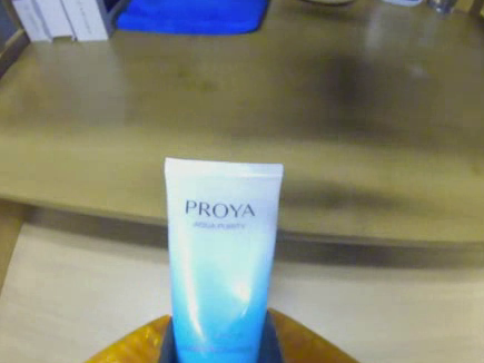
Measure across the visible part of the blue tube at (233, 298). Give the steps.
Real span ≈ 3.4 cm
Endpoints: (171, 295), (267, 300)
Span in pixels = √((267 − 171)² + (300 − 295)²) = 96 px
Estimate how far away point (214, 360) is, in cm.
11.4
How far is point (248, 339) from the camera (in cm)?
11.8
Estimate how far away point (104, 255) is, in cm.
31.4
